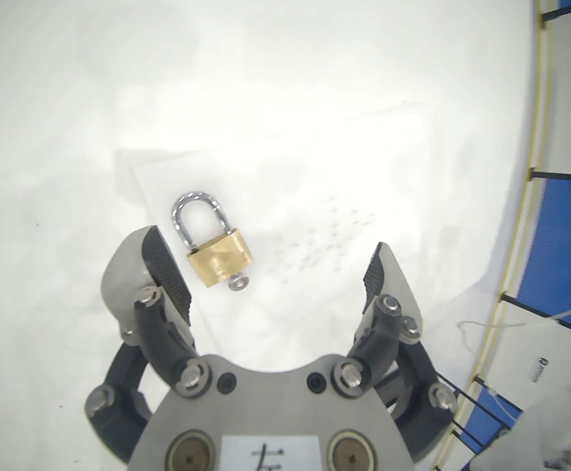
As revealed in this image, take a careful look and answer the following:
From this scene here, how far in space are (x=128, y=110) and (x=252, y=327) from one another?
220 millimetres

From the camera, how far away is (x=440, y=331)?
198.0 cm

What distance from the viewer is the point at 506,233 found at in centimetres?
198.0

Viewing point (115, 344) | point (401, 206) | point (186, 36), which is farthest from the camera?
point (401, 206)

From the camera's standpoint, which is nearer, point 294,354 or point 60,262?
point 60,262

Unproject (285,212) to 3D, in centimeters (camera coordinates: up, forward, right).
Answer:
(2.2, 20.6, 0.7)

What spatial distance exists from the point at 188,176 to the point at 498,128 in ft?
1.56

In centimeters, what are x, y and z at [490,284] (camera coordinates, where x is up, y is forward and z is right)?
(-53.0, 216.0, 230.2)

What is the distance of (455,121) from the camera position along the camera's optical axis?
0.875 ft

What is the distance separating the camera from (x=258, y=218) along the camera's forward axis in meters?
0.20

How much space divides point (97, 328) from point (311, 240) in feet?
0.68

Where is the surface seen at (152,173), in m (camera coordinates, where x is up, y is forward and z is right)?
(0.045, 0.153, -0.091)

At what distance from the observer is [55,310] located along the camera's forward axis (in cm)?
15.2

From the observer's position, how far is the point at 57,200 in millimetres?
134

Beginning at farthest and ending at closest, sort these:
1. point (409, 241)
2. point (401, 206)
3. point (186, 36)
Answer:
point (409, 241) > point (401, 206) > point (186, 36)

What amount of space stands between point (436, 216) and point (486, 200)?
0.16 m

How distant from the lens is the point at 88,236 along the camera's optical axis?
5.83 inches

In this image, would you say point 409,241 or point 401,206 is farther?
point 409,241

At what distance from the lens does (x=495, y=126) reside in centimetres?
31.1

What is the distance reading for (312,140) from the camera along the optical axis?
194mm

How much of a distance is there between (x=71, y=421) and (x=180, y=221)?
23.0 centimetres

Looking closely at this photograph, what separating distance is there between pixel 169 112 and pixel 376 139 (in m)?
0.20

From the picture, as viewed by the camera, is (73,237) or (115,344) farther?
(115,344)
